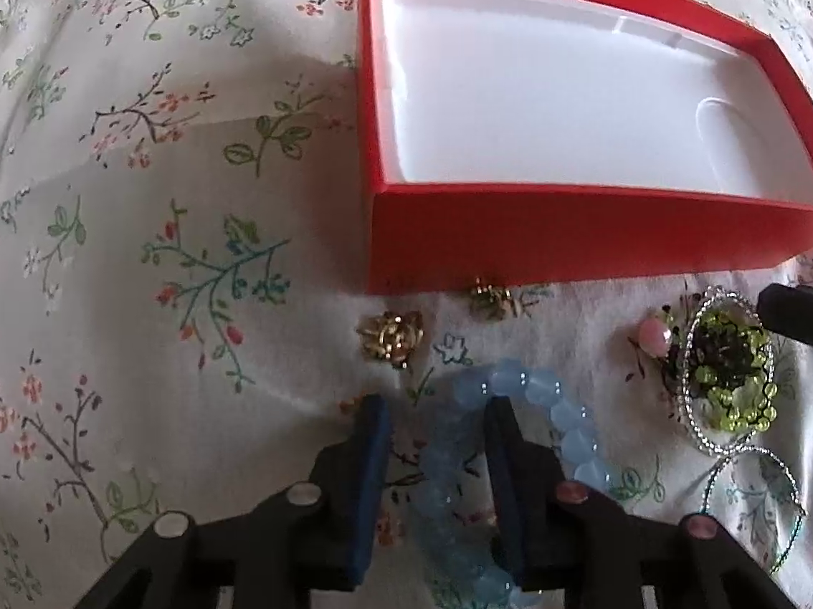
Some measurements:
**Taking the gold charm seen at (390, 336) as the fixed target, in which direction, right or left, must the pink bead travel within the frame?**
left

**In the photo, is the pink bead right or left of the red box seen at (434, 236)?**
right

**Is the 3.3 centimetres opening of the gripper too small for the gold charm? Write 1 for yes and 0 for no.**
0

